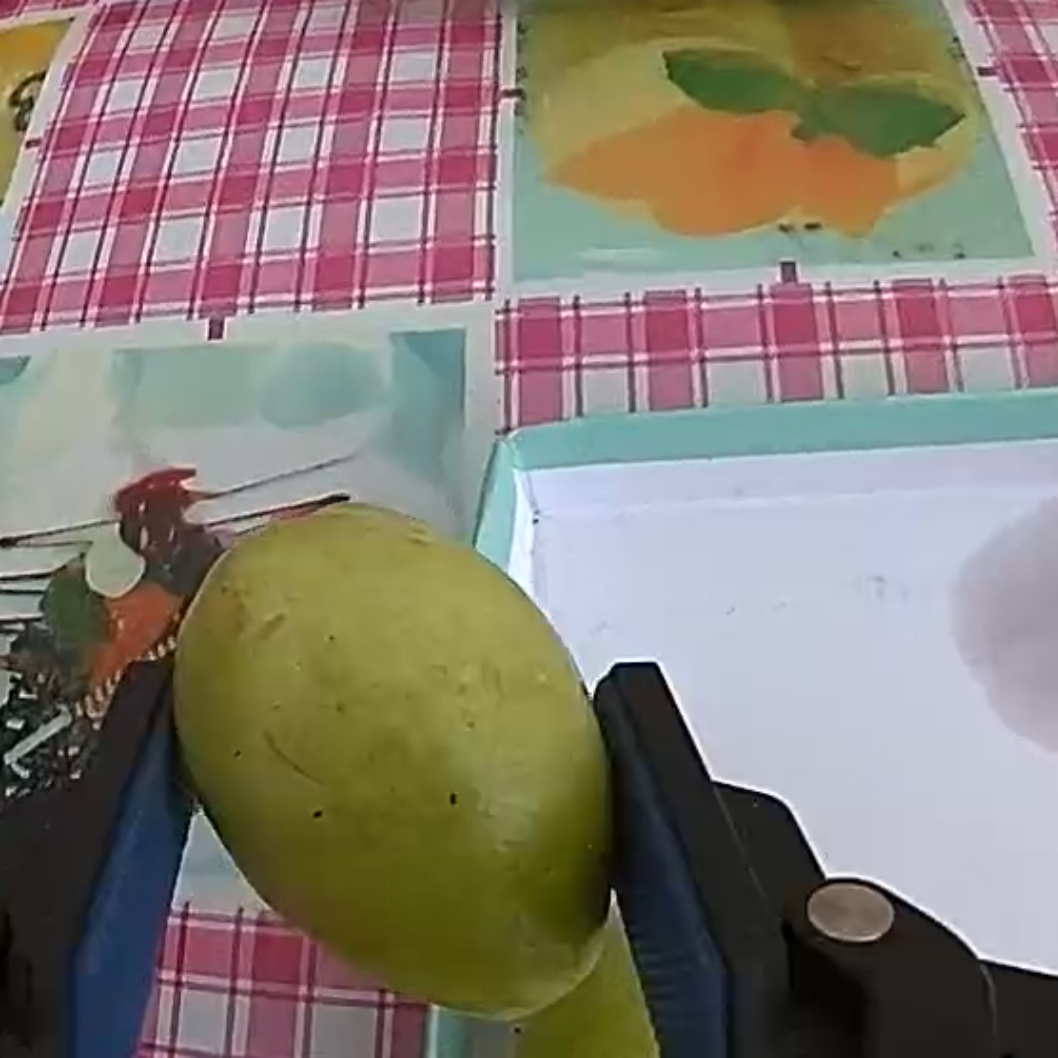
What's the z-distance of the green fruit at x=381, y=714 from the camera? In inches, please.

3.8 inches

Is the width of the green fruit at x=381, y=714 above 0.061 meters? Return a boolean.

false

